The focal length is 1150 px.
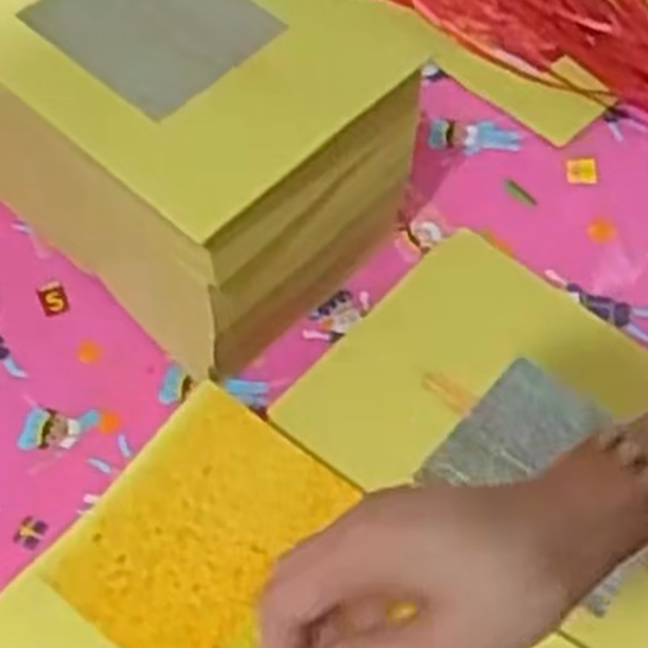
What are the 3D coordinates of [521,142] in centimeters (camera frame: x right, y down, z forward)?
(12.7, -11.6, 74.5)

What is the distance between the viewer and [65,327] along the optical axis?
2.217ft

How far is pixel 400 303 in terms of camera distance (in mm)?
602

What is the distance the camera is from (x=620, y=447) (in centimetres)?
39.2

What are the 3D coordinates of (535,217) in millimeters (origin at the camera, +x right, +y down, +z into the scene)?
(129, -66, 714)

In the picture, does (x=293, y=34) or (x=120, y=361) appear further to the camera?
(x=120, y=361)

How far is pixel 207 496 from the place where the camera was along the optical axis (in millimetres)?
527

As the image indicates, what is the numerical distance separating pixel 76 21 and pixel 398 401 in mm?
251

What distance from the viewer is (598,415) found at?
59.2 centimetres

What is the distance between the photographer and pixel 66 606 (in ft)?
1.635

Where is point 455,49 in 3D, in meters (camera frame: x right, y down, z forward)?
(0.089, -0.185, 0.775)

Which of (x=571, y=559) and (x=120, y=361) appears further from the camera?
(x=120, y=361)

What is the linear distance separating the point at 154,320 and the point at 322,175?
15.1cm

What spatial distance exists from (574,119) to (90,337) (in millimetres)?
339

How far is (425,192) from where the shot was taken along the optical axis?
2.379ft

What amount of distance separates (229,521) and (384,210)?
0.204 meters

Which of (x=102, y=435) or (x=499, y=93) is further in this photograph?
(x=499, y=93)

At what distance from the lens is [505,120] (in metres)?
0.755

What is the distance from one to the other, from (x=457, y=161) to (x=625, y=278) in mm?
128

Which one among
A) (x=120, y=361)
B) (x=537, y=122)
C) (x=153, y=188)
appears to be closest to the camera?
(x=153, y=188)

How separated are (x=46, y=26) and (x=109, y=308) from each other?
0.183 meters

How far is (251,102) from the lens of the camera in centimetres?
54.1

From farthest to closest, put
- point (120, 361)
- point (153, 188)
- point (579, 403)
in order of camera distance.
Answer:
1. point (120, 361)
2. point (579, 403)
3. point (153, 188)
